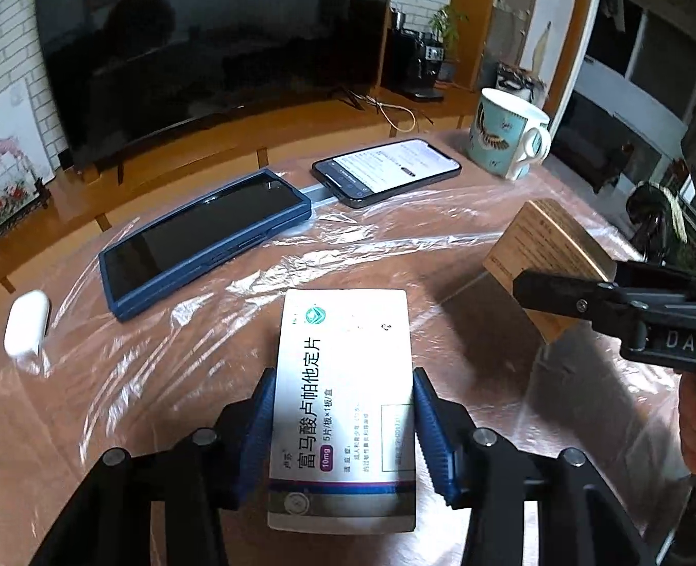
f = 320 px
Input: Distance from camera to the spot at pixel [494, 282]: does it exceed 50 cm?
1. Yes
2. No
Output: 2.
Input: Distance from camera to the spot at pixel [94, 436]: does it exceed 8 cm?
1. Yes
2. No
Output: 1.
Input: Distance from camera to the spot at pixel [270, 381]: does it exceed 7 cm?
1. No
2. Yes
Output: 2.
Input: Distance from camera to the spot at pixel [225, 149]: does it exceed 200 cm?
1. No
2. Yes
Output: 1.
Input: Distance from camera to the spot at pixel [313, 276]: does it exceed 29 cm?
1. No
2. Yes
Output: 1.
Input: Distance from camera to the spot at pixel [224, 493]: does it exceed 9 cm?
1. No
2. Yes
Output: 1.
